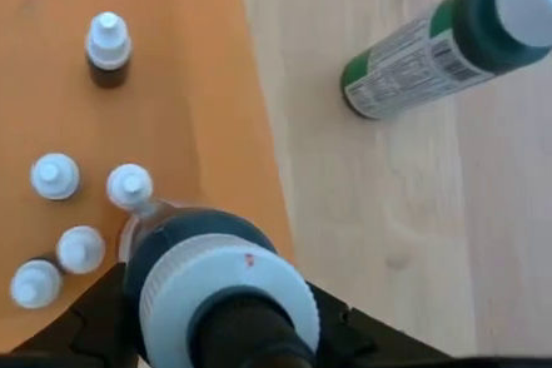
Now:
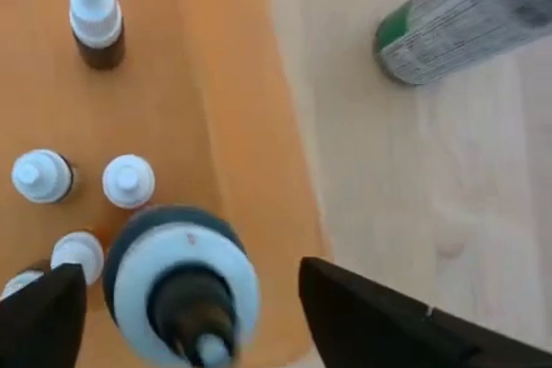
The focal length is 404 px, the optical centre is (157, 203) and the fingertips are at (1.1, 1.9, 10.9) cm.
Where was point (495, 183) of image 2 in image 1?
[436, 206]
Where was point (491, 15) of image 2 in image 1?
[428, 68]
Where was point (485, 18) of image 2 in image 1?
[423, 69]
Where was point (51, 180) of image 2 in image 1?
[66, 181]
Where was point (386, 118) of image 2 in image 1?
[348, 145]
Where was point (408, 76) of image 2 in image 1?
[367, 111]
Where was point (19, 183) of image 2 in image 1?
[38, 181]
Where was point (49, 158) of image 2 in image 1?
[66, 162]
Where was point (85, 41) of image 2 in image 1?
[97, 64]
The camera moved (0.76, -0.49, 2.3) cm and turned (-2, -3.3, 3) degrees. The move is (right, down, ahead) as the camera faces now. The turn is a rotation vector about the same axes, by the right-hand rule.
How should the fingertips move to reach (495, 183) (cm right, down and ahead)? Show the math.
In image 1: (436, 206)
Lens distortion: small
Without the rotation = (436, 206) rotated by (2, 3.3, -3) degrees = (472, 176)
Shift in x = 472 − 495 = -23 px
Pixels from centre = 472 − 157 = 315 px
Depth = (focal length × move right − pixels from centre × move ahead) / shift = (404 × 0.76 − 315 × 2.3) / (-23) = (307.04 − 724.5) / (-23) = -417.46 / (-23) = 18.2 cm
Right of the camera ≈ 15.5 cm
Down from the camera ≈ -0.9 cm
From the fingertips = (right, down, depth) − fingertips = (15.5, -0.9, 18.2) − (1.1, 1.9, 10.9) = (14.4, -2.8, 7.3) cm
Is that point where the fingertips would close? no
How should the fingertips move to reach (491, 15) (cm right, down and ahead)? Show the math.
In image 1: (428, 68)
Lens distortion: small
Without the rotation = (428, 68) rotated by (2, 3.3, -3) degrees = (459, 31)
Shift in x = 459 − 491 = -32 px
Pixels from centre = 459 − 157 = 302 px
Depth = (focal length × move right − pixels from centre × move ahead) / shift = (404 × 0.76 − 302 × 2.3) / (-32) = (307.04 − 694.6) / (-32) = -387.56 / (-32) = 12.1 cm
Right of the camera ≈ 10.2 cm
Down from the camera ≈ -5.7 cm
From the fingertips = (right, down, depth) − fingertips = (10.2, -5.7, 12.1) − (1.1, 1.9, 10.9) = (9.1, -7.6, 1.2) cm
Is that point where the fingertips would close? no
